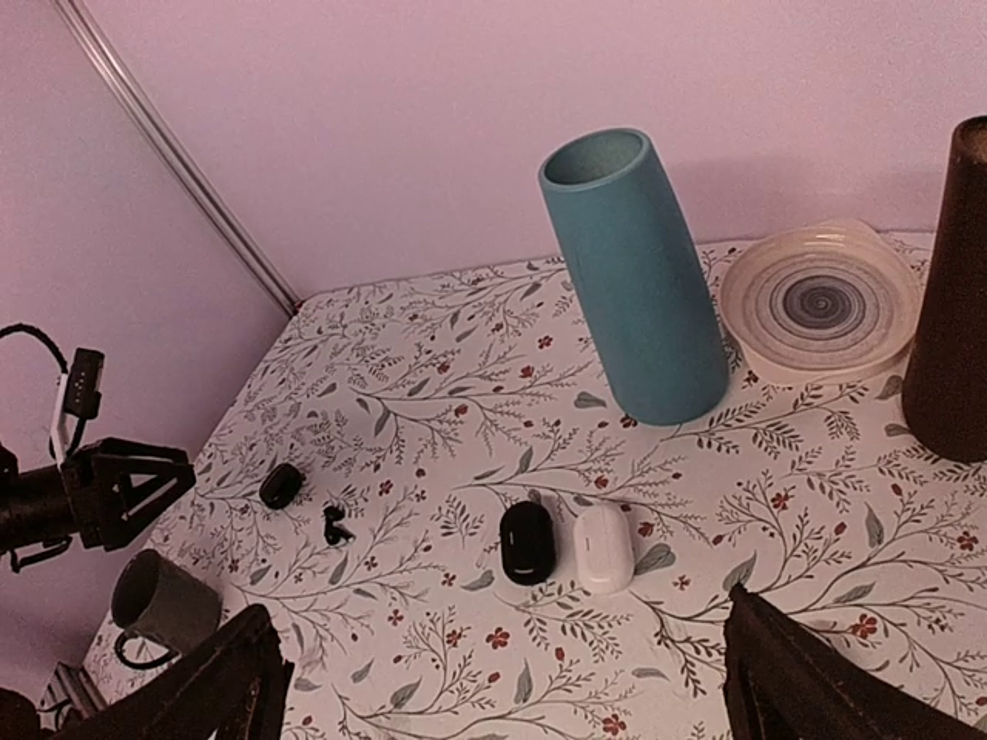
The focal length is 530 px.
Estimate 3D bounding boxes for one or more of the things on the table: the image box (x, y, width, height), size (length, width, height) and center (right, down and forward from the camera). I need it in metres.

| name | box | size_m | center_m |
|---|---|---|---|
| white computer mouse | [574, 503, 60, 91] | [0.059, 0.036, 0.024] | [0.076, 0.124, 0.337] |
| black computer mouse | [500, 501, 57, 85] | [0.060, 0.037, 0.024] | [0.027, 0.127, 0.367] |

